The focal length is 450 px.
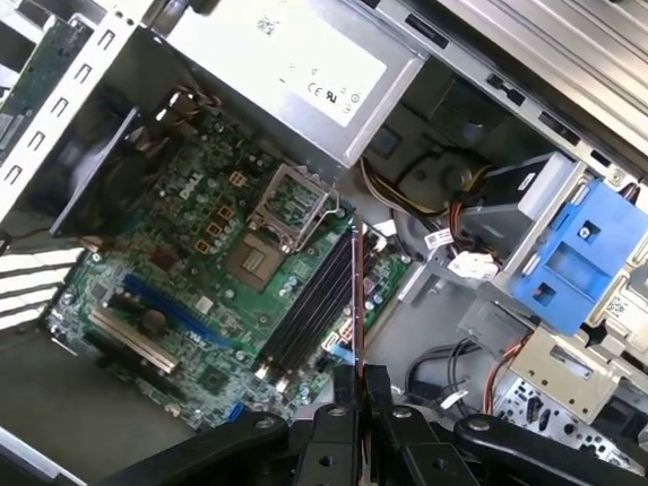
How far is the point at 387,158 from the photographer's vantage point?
0.407m

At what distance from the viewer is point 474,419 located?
11.0 cm

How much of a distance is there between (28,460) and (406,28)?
320 mm

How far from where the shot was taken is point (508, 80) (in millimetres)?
247

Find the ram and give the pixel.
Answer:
(356, 297)

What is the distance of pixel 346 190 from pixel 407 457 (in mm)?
331

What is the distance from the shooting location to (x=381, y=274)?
401 mm

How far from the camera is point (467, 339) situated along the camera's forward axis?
394 millimetres

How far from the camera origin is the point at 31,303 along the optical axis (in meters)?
0.367

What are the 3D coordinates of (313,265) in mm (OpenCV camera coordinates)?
(-9, 20, 401)

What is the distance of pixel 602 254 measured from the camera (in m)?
0.249

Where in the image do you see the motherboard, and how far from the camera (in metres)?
[189,263], 0.400 metres

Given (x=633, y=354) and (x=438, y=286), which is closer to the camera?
(x=633, y=354)

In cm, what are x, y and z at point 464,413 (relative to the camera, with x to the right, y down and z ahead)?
(12.2, 14.9, 38.7)

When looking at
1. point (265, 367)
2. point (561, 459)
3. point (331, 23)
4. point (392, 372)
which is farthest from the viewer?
point (392, 372)

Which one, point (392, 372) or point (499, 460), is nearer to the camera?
point (499, 460)

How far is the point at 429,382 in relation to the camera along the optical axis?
1.378 ft

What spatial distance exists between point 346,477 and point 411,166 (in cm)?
35.1

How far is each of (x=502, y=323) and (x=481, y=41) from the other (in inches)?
8.69
